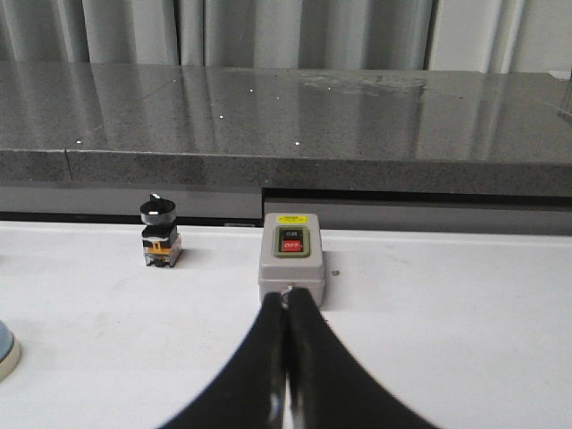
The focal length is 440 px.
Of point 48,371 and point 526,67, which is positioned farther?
point 526,67

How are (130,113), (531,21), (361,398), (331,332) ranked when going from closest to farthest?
(361,398), (331,332), (130,113), (531,21)

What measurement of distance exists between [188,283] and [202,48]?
2.515ft

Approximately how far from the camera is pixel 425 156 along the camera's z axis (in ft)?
1.62

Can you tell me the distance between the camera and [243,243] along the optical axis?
19.83 inches

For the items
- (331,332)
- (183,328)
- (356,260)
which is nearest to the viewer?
(331,332)

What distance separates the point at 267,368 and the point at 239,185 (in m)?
0.44

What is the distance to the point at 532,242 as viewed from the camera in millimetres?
513

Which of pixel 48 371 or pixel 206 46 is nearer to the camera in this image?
pixel 48 371

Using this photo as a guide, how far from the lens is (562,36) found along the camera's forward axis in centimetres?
98.4

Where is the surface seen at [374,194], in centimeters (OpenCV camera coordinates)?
(10.9, -1.2, 52.1)

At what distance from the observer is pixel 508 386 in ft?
1.07

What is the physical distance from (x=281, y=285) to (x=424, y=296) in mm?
142

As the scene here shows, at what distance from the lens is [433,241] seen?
512mm

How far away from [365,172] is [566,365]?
0.828 ft

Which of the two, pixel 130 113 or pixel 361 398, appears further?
pixel 130 113

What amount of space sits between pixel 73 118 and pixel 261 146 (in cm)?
28.7

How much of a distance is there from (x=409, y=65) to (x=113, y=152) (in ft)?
2.59

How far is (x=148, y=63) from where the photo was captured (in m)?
1.06

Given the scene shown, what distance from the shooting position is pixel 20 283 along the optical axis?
433 millimetres

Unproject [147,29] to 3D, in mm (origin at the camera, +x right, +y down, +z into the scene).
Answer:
(-316, -406, 1028)

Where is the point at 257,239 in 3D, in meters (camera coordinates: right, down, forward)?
(-0.029, 0.042, 0.510)

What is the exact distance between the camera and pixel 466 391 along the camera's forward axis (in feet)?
1.06
